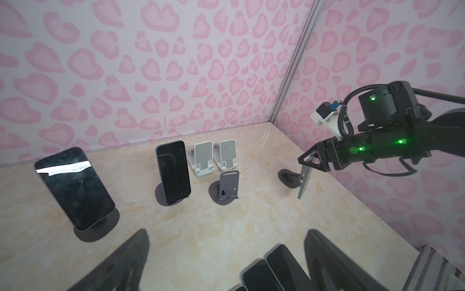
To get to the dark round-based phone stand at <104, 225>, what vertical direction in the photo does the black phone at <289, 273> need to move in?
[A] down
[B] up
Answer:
B
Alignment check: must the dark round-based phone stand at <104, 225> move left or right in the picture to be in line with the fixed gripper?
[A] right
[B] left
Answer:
A
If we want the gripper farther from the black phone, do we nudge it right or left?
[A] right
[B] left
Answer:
B
